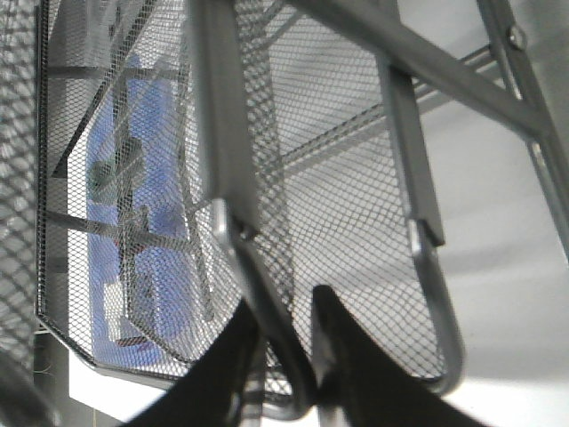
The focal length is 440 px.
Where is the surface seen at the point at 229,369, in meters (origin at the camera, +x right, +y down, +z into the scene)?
(-0.009, 0.029, 0.076)

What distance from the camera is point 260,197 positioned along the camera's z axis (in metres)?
0.091

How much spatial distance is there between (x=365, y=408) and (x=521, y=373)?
0.448 feet

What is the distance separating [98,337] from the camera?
26.5 cm

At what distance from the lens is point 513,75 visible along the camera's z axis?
0.494ft

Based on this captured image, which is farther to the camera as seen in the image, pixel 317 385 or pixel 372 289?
pixel 372 289

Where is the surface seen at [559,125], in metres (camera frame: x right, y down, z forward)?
(0.101, -0.028, 0.160)

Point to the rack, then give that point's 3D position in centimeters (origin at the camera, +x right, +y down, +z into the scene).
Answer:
[218, 160], at (-1.2, -0.8, 8.3)

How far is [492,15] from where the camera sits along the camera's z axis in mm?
159

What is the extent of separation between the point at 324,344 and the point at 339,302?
16mm

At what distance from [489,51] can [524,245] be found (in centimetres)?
7.3

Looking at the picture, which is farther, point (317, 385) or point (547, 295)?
point (547, 295)

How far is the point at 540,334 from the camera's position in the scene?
16.3 cm

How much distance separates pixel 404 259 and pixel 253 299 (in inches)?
5.50

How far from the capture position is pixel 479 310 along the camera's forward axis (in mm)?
182

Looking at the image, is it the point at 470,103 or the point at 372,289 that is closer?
the point at 470,103

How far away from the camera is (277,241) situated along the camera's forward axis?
0.109 metres

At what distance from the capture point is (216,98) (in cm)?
8.7
